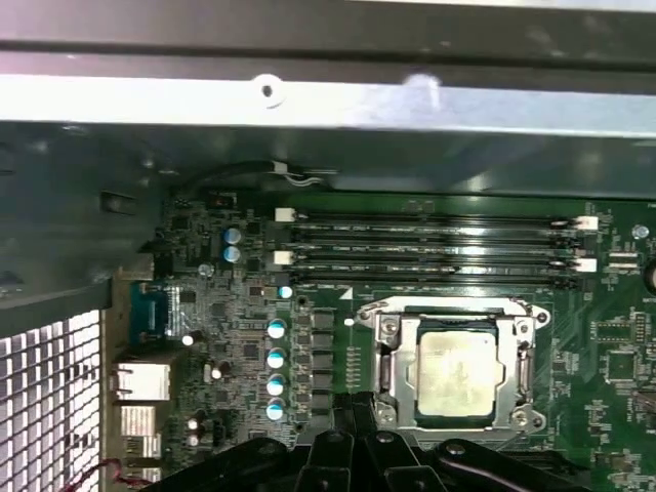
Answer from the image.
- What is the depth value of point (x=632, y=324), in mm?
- 218 mm.
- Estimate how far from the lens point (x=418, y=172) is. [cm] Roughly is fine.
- 17 cm.
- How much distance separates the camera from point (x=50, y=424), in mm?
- 142 mm.
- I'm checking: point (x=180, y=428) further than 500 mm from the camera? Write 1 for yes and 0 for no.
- 0
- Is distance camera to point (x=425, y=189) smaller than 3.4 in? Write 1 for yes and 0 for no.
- 0
